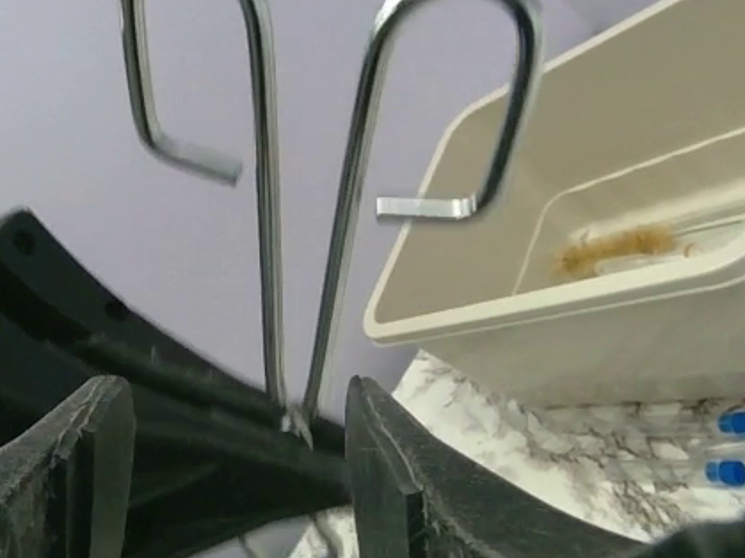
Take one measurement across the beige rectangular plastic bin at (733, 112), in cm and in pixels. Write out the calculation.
Actual size ~ 22.8 cm
Edge pixels: (639, 15), (657, 398)
Size in pixels = sqrt((657 - 639)**2 + (398 - 15)**2) = 383 px
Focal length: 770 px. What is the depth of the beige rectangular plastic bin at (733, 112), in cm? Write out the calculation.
Depth = focal length * actual size / size in pixels = 770 * 22.8 / 383 = 45.8 cm
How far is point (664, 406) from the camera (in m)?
0.472
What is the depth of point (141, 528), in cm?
22.2
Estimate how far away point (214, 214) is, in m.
0.728
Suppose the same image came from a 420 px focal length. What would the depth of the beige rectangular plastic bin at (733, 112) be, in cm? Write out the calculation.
Depth = focal length * actual size / size in pixels = 420 * 22.8 / 383 = 25.0 cm
